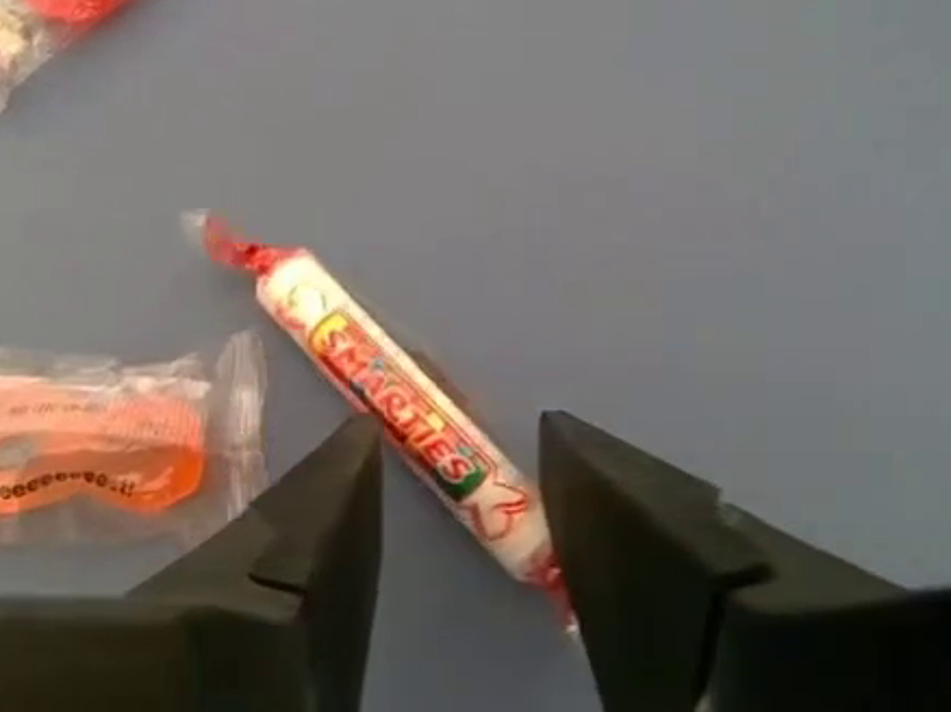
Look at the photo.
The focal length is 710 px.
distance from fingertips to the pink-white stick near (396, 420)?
1.1 cm
